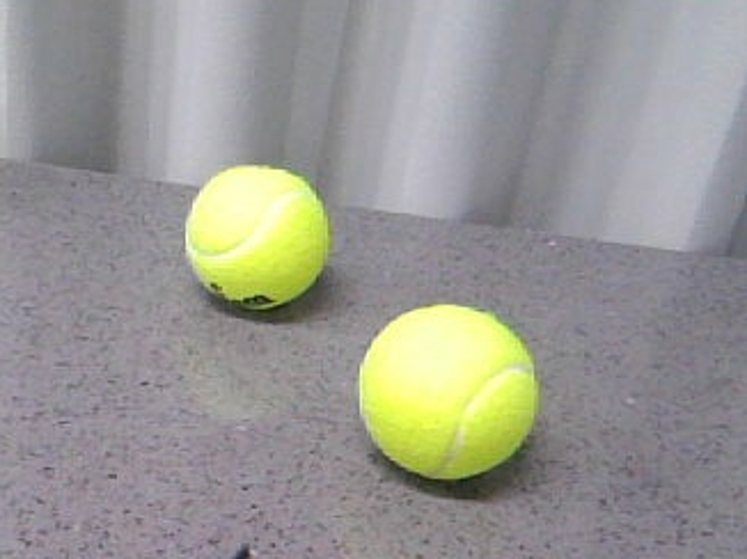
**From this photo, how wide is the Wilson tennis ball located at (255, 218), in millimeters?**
About 66 mm.

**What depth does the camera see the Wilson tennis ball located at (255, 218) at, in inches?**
Its depth is about 19.9 in.

